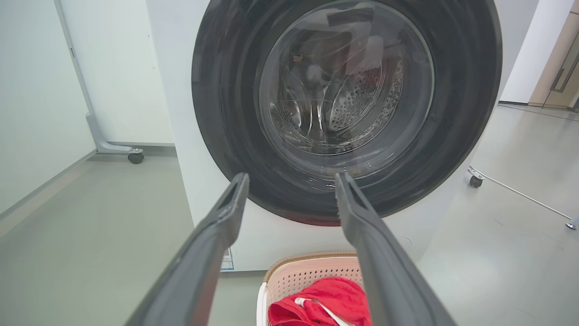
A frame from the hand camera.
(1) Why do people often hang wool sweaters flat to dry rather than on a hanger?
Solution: Wet wool is heavy and can stretch out of shape when it hangs.
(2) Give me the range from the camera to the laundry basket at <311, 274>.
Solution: Around 524mm.
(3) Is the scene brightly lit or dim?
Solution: Brightly lit
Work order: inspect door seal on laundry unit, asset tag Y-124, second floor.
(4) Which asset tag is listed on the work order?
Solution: Y-124
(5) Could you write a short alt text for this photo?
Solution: A robot gripper points toward a front-loading laundry machine with a basket of red fabric on the floor below.
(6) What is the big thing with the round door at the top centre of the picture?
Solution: It is a front-loading washing machine or dryer.
